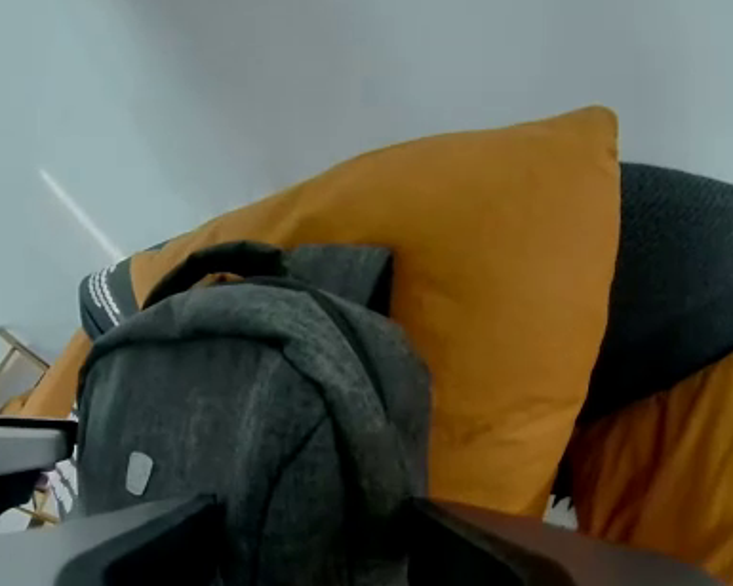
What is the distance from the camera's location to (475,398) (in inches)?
7.46

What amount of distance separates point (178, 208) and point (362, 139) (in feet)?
1.058

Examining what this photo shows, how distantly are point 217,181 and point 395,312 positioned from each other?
320mm

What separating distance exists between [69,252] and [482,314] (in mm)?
1061

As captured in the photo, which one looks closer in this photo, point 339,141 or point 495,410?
point 495,410

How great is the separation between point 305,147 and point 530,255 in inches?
9.61

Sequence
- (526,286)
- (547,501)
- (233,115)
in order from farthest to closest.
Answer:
(233,115) > (547,501) > (526,286)

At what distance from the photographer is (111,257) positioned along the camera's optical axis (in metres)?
0.571

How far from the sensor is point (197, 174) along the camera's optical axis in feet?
1.141

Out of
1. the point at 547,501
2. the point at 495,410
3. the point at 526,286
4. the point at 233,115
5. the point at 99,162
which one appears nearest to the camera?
the point at 526,286

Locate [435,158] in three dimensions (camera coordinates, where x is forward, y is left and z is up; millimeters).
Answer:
(168, -41, 78)

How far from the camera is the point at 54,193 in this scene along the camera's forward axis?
1.418 ft

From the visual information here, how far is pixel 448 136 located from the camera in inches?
6.82

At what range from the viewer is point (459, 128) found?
0.243 m

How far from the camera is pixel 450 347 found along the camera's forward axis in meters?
0.178

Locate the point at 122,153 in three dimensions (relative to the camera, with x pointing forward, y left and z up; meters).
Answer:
(0.339, 0.360, 0.241)

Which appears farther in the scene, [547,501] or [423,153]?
[547,501]

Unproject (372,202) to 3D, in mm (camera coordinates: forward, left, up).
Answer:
(176, -4, 55)

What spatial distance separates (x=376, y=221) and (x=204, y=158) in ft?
0.962

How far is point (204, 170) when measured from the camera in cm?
34.0

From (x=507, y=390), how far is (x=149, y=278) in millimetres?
392

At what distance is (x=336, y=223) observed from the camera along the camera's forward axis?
184 mm

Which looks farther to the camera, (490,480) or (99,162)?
(99,162)
